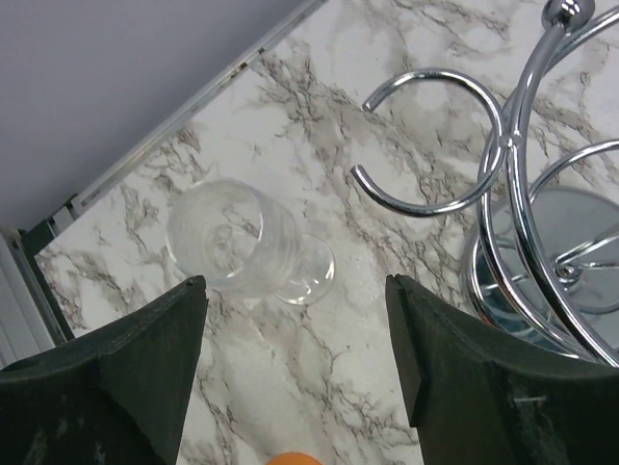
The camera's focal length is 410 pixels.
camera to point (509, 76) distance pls 0.381m
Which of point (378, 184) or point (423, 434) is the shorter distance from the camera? point (423, 434)
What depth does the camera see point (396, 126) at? 0.397m
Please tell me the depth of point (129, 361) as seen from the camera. 0.087m
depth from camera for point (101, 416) 0.076m
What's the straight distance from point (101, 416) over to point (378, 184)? 0.340m
